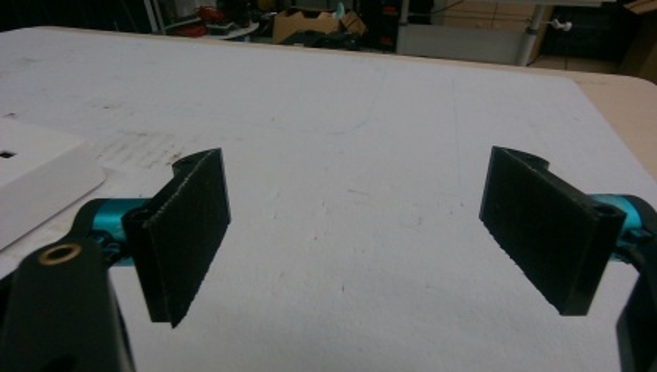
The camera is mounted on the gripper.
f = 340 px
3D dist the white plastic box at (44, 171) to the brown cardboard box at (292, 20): 2.555 metres.
